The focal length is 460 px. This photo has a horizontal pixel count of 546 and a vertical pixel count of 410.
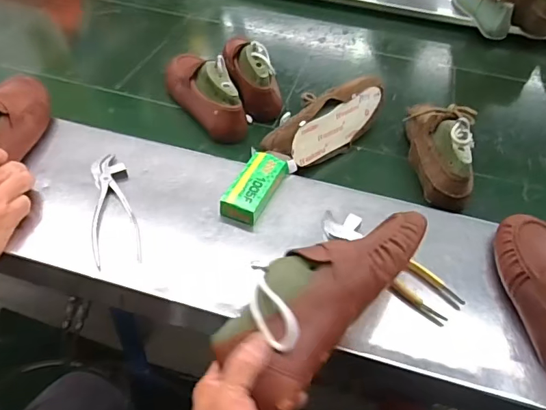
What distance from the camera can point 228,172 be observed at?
66.7 cm

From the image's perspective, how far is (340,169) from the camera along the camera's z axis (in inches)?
29.61

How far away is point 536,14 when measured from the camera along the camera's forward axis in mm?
1047

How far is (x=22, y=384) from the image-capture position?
3.755 feet

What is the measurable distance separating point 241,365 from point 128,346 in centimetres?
73.3

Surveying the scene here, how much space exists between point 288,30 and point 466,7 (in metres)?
0.455

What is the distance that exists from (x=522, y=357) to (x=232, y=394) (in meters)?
0.334

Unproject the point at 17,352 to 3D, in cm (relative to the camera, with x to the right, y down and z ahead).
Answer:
(-62.5, 36.0, 113.5)

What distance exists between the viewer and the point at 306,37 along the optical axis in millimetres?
1063

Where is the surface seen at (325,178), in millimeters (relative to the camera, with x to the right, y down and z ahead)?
(84, -43, 743)

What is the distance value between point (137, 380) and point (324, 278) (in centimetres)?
78.4

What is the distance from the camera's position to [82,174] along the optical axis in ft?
2.094

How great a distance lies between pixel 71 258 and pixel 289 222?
27.0 centimetres

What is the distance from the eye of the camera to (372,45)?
41.65 inches

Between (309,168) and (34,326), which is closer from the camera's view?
(309,168)

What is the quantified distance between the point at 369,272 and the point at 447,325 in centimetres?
14.4

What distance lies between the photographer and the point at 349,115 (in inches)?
30.18

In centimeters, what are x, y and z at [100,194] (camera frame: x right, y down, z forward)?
(-22.6, -1.3, 61.0)

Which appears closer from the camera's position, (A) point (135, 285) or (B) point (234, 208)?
(A) point (135, 285)

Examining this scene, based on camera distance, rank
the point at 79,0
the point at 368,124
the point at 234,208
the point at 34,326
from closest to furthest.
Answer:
the point at 234,208 < the point at 368,124 < the point at 34,326 < the point at 79,0

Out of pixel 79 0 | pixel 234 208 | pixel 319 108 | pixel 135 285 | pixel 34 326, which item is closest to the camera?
pixel 135 285

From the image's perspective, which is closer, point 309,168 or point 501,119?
point 309,168

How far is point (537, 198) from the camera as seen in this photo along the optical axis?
71.9cm
